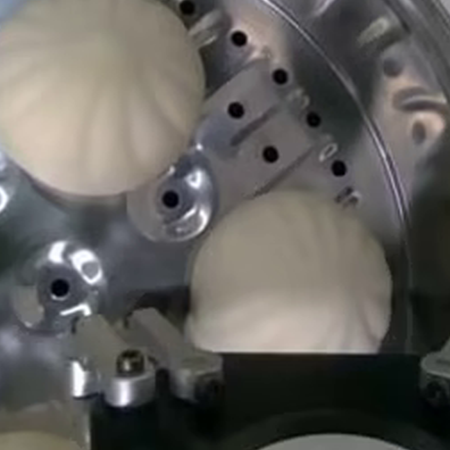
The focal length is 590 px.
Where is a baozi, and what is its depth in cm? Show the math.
Location: (288, 284)
Opposite edges: (191, 271), (390, 271)
Apparent size = 390 - 191 = 199 px
Physical size ≈ 7.2 cm
Distance from the camera = focal length × physical size / apparent size = 590 × 7.2 / 199 = 21.3 cm
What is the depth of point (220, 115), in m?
0.239
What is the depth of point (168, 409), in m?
0.123
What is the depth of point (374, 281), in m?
0.206
